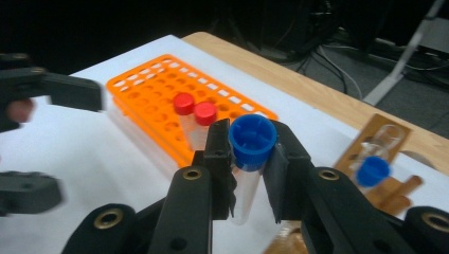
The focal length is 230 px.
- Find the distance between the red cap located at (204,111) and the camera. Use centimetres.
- 19.3 cm
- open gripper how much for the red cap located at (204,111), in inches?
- 0.7 in
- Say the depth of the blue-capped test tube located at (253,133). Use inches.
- 3.6 in
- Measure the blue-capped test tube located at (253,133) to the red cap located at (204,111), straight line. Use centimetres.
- 10.7 cm
